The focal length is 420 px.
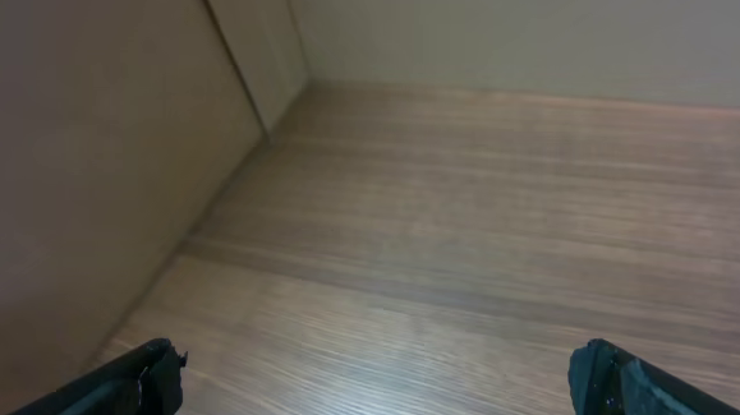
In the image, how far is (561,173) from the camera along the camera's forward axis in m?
0.356

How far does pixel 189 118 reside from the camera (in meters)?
0.375

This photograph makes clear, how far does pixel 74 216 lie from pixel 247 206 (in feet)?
0.456

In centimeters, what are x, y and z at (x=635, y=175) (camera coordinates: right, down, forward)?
(22.4, -2.7, 33.9)

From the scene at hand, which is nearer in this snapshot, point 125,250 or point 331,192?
point 125,250

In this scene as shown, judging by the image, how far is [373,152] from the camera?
1.374 feet

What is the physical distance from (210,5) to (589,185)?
0.361 meters

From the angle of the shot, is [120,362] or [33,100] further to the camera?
[33,100]

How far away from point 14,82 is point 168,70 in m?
0.111

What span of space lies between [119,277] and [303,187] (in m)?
0.170

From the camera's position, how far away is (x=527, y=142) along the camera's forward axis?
1.273 ft

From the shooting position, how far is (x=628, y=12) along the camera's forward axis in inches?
13.70

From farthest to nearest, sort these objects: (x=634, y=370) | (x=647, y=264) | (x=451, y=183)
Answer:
(x=451, y=183)
(x=647, y=264)
(x=634, y=370)

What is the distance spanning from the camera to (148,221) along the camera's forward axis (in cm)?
35.0

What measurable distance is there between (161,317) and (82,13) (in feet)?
0.734

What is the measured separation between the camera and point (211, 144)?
1.321 feet

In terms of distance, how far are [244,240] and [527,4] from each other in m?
0.333

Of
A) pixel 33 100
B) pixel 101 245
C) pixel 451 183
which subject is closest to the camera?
pixel 33 100

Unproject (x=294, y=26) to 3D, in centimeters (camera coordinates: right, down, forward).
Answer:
(-8.5, -20.5, 47.4)

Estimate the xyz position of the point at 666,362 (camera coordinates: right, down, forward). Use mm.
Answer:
(181, 94, 242)

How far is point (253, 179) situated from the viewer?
0.425m

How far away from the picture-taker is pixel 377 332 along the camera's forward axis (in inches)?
11.47

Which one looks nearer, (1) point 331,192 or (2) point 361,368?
(2) point 361,368
